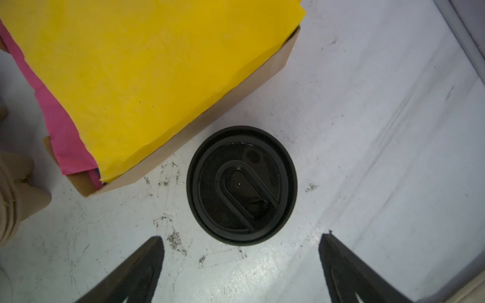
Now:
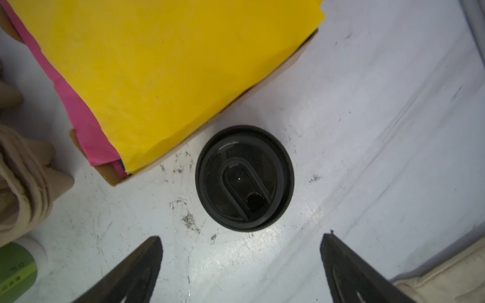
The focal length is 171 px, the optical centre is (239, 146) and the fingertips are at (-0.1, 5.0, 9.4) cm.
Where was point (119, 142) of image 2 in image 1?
[97, 149]
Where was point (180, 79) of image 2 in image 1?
[164, 83]
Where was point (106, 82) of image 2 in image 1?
[88, 88]
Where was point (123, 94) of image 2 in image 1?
[105, 99]
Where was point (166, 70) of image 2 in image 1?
[150, 75]
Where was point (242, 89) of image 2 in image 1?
[227, 90]
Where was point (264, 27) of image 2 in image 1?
[247, 29]
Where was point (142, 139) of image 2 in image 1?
[122, 146]
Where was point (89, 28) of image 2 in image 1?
[74, 36]
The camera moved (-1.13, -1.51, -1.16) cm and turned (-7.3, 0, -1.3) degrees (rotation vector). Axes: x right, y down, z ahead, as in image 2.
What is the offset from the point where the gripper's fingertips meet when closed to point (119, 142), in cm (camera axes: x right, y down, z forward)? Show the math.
Same point in image 1: (97, 149)
Lens distortion: small
Corrected for the turn = (97, 149) rotated by (7.3, 0, 1.3) degrees = (96, 124)
Shift in x = 96 - 119 = -23 px
Pixels from centre = 96 - 239 = -143 px
Depth = (focal length · move right - pixels from centre · move ahead) / shift = (171 · (-1.13) - (-143) · (-1.16)) / (-23) = (-193.23 - 165.88) / (-23) = -359.11 / (-23) = 15.6 cm
Right of the camera = (x - centre x) · depth / focal length = (119 - 239) · 15.6 / 171 = -10.9 cm
Down from the camera = (y - centre y) · depth / focal length = (142 - 146) · 15.6 / 171 = -0.4 cm
From the fingertips = (right, down, depth) - fingertips = (-10.9, -0.4, 15.6) - (-0.1, 5.0, 9.4) = (-10.8, -5.4, 6.2) cm
Between the fingers? no
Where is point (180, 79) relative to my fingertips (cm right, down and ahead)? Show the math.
Same point in image 1: (164, 83)
Lens distortion: small
Corrected for the turn = (164, 83) rotated by (7.3, 0, 1.3) degrees = (161, 55)
Shift in y = 55 - 79 = -24 px
Pixels from centre = 55 - 146 = -91 px
Depth = (focal length · move down - pixels from centre · move ahead) / shift = (171 · (-1.51) - (-91) · (-1.16)) / (-24) = (-258.21 - 105.56) / (-24) = -363.77 / (-24) = 15.2 cm
Right of the camera ≈ -5.3 cm
Down from the camera ≈ -5.6 cm
From the fingertips = (right, down, depth) - fingertips = (-5.3, -5.6, 15.2) - (-0.1, 5.0, 9.4) = (-5.2, -10.6, 5.8) cm
Between the fingers? no
